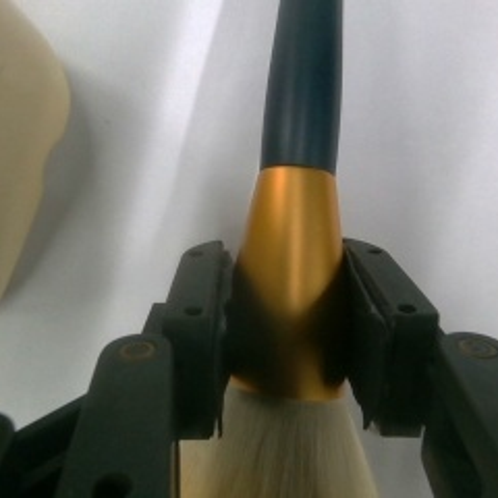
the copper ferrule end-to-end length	0.042 meters
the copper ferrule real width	0.020 meters
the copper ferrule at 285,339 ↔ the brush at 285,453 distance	0.019 meters
